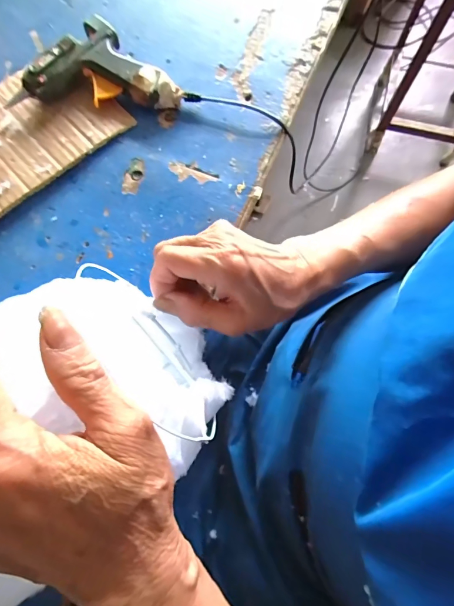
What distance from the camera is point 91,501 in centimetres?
12.0

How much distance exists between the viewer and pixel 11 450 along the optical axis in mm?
113

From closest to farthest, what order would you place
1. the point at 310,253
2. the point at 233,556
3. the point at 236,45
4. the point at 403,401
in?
the point at 403,401 < the point at 310,253 < the point at 233,556 < the point at 236,45

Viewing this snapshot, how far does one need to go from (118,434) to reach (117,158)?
1.015ft

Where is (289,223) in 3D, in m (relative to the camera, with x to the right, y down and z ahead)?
(0.199, -0.254, 1.133)

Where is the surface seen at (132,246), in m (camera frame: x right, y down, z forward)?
(-0.090, -0.053, 0.328)

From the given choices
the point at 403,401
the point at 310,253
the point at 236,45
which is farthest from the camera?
the point at 236,45

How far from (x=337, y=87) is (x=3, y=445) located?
1478mm

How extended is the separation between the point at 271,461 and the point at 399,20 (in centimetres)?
159.9

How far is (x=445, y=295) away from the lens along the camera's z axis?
171 mm

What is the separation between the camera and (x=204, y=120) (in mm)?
375

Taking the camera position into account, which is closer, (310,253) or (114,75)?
(310,253)

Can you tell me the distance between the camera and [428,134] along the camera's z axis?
3.518ft

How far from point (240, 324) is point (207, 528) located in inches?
11.21

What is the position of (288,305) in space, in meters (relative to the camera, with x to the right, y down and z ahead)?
(0.041, 0.002, 0.235)

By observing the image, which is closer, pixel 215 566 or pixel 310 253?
pixel 310 253

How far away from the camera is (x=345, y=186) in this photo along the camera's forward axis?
115.4 centimetres

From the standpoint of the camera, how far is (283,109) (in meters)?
0.379

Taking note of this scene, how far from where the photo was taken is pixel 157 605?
0.131m

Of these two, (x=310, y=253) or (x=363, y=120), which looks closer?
(x=310, y=253)

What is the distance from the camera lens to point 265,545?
12.91 inches

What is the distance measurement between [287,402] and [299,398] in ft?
0.060

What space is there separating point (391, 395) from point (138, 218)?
26.7 centimetres
